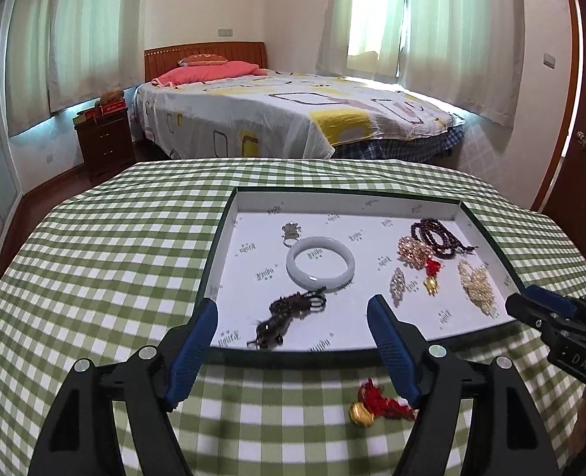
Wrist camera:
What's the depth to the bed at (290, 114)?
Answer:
56cm.
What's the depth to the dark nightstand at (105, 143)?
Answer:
145cm.
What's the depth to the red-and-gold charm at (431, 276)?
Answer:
24cm.
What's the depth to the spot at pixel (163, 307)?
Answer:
21cm.
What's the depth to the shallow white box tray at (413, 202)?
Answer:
32cm.
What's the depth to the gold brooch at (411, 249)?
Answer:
26cm.
